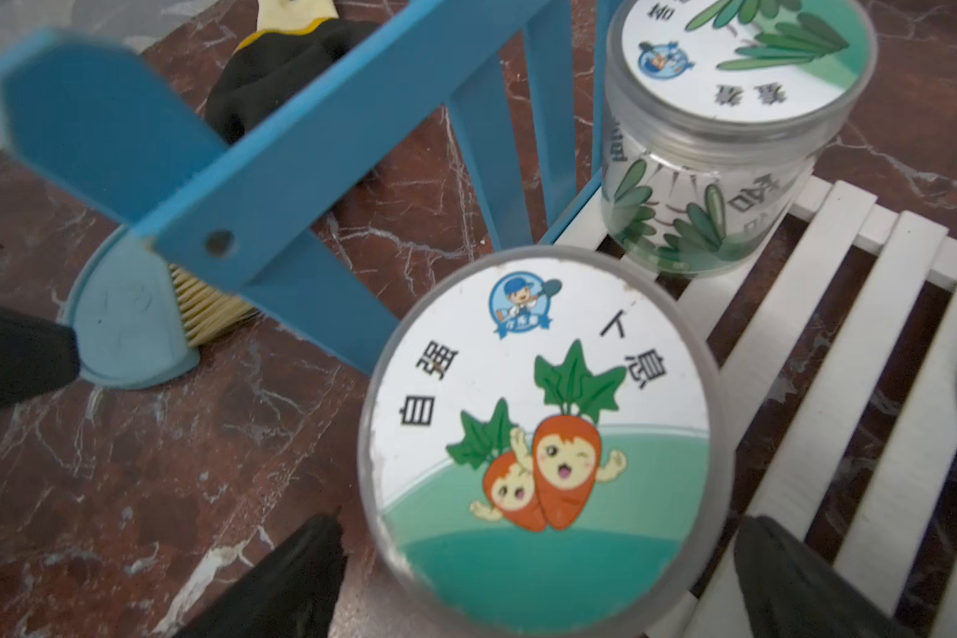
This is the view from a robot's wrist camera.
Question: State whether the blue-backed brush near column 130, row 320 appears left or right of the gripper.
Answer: left

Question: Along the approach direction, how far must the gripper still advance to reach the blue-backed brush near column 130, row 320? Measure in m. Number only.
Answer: 0.144

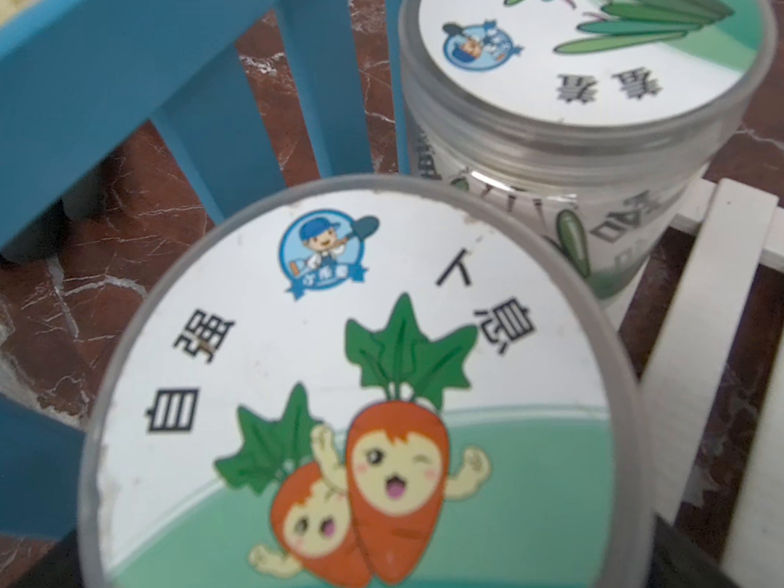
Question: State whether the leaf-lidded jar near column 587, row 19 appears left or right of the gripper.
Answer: right

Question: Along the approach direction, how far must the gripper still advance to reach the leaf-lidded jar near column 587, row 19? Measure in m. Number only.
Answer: 0.061

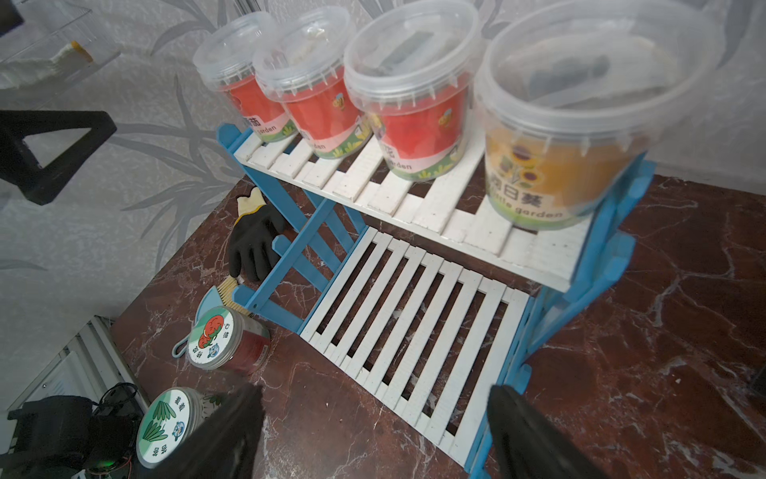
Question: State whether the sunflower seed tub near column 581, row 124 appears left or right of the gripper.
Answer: right

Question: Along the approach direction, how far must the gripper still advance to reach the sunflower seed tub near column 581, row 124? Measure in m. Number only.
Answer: 0.025

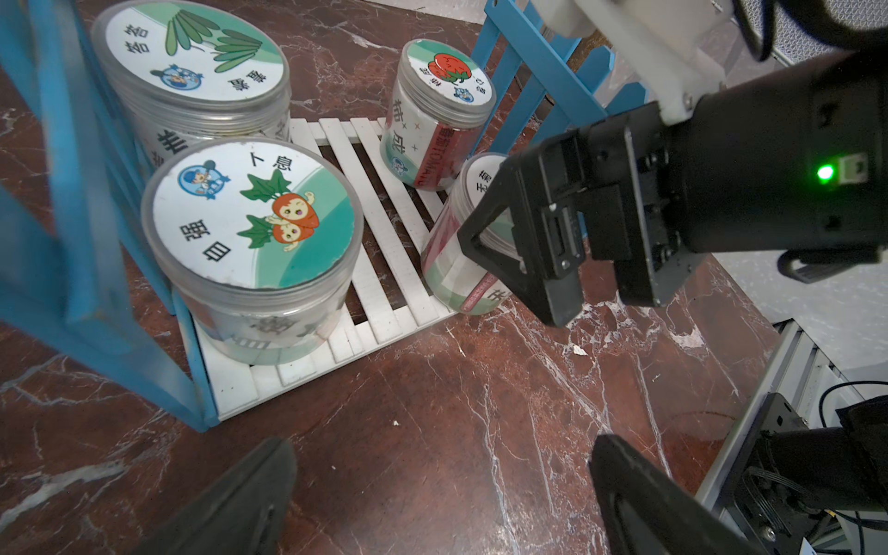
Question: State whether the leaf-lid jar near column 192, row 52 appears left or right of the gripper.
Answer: left

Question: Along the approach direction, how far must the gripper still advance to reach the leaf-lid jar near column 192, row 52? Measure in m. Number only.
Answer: 0.131

